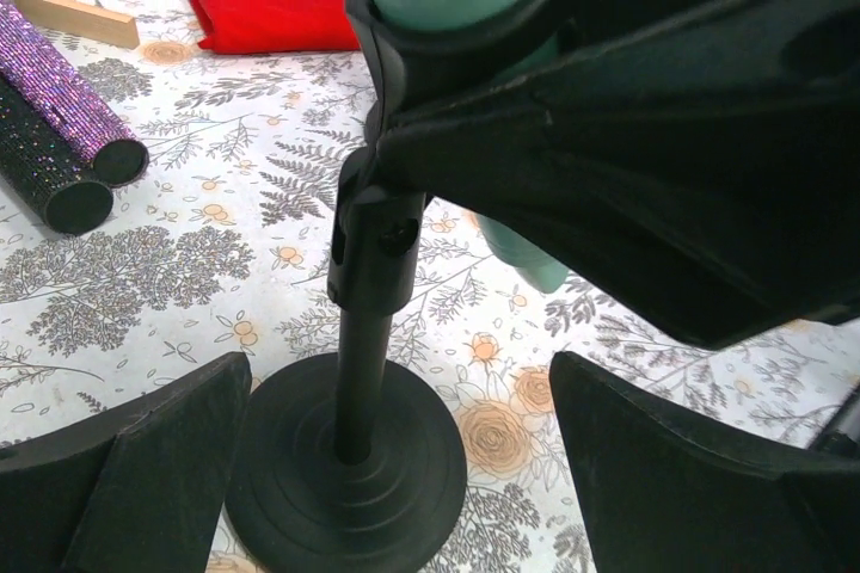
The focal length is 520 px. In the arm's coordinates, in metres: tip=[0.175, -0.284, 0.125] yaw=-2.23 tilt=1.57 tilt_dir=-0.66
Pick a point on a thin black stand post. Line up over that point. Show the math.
Thin black stand post: pixel (346, 496)
Spot straight below the gripper: (403, 356)
Gap right in the image ≈ -0.005 m
Gap up in the image ≈ -0.006 m
Image right, in the arm's axes = (cos(yaw), sin(yaw)) = (cos(-2.23), sin(-2.23)) = (-0.612, -0.790)
Image up, in the arm's axes = (-sin(yaw), cos(yaw)) = (0.790, -0.612)
Move = gap right · image right + gap up · image up = -0.005 · (-0.612, -0.790) + (-0.006) · (0.790, -0.612) = (-0.002, 0.008) m
Goal = tip + move = (0.175, -0.284) + (-0.002, 0.008) = (0.173, -0.276) m
Distance to move = √((-0.002)² + 0.008²) = 0.008 m
Already lined up (within 0.02 m)? 0.008 < 0.02, so yes
